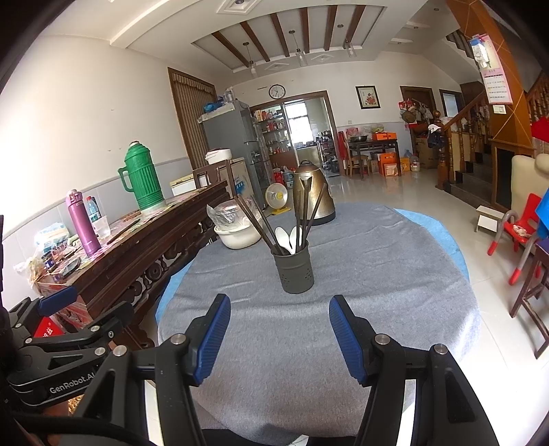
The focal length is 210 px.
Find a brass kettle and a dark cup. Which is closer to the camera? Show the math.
Brass kettle: at (307, 169), depth ≈ 70.3 cm
Dark cup: at (294, 268), depth ≈ 41.8 cm
Compare the depths: 41.8 < 70.3
Closer: dark cup
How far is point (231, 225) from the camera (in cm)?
67.7
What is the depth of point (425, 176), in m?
3.132
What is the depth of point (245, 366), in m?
0.303
